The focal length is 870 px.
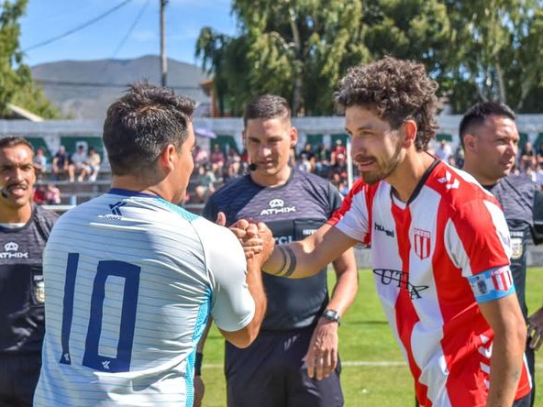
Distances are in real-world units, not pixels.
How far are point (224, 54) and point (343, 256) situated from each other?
139ft

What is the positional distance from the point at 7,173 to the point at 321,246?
88.3 inches

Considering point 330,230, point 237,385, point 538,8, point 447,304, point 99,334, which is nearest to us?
point 99,334

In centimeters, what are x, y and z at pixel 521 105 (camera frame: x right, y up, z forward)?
(1346, 527, 4756)

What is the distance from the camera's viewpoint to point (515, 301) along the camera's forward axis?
358cm

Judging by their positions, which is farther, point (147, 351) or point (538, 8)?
point (538, 8)

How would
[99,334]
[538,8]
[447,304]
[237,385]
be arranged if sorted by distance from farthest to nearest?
[538,8]
[237,385]
[447,304]
[99,334]

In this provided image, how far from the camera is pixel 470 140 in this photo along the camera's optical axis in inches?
231

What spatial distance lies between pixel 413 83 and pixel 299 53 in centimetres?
4338

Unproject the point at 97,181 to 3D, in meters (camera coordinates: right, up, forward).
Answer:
(-6.40, 0.83, 31.91)

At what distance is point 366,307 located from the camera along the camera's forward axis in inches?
615

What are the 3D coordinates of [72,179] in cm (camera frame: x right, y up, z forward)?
(-740, 90, 3212)

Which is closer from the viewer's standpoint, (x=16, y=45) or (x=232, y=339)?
(x=232, y=339)

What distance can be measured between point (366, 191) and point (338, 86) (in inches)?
24.5

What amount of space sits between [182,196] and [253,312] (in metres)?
0.54

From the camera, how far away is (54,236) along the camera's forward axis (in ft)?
11.0

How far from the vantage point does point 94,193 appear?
103 feet

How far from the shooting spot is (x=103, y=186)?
32012 mm

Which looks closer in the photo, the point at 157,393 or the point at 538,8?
the point at 157,393

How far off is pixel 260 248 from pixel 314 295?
1903 mm

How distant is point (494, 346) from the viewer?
139 inches

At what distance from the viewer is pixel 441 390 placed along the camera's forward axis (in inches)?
157

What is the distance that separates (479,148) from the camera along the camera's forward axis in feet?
19.0
